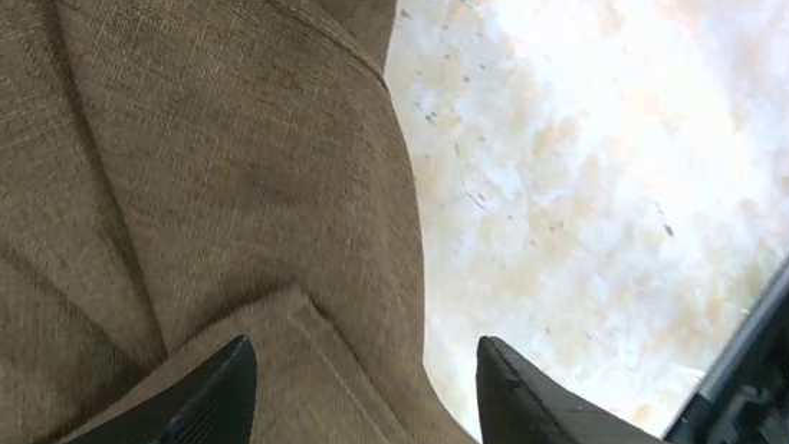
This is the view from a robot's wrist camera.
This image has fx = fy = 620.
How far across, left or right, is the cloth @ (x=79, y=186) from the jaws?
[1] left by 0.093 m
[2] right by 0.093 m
1

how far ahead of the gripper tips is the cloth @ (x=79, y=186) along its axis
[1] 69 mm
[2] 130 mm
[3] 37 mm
1

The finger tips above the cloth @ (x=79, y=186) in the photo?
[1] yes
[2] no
2

